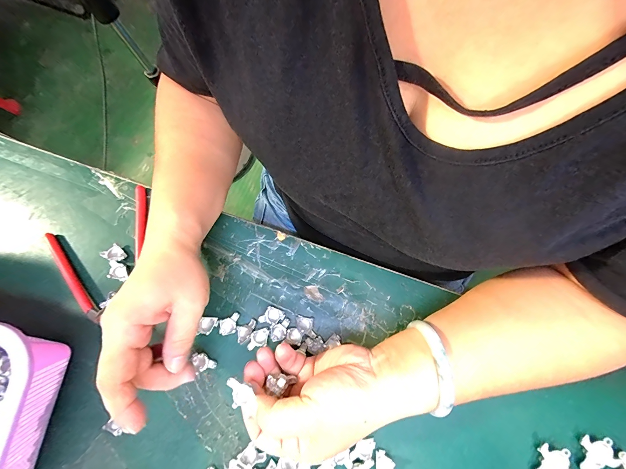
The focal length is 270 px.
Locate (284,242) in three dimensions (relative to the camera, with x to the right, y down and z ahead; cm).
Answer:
(-3.0, 0.9, 28.0)

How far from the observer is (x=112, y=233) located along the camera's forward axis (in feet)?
0.93

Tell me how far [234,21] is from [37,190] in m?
0.29

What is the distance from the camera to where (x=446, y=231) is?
7.20 inches

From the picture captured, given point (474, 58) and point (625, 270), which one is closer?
point (474, 58)

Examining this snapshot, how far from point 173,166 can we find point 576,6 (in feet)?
0.91

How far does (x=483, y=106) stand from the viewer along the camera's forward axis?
0.473 ft

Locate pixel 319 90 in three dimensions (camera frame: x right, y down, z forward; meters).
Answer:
(0.004, -0.091, 0.168)

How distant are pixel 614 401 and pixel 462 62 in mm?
341

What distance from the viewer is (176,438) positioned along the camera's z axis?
0.809ft

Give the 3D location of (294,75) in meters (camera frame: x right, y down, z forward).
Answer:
(-0.011, -0.100, 0.167)

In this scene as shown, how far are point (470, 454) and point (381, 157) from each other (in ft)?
0.91

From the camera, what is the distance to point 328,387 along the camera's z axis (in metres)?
0.18

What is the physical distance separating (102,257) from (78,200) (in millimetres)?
76

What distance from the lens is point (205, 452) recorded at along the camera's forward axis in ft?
0.80

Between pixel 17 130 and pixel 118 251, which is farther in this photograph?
pixel 17 130

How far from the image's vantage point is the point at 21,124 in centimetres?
106.1

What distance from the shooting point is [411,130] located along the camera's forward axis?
16.2 centimetres

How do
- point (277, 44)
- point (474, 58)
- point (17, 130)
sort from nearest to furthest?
point (474, 58) → point (277, 44) → point (17, 130)

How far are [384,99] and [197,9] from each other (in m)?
0.14

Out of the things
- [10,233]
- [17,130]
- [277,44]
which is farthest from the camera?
[17,130]

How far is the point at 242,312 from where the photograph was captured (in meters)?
0.27

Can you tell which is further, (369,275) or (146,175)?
(146,175)
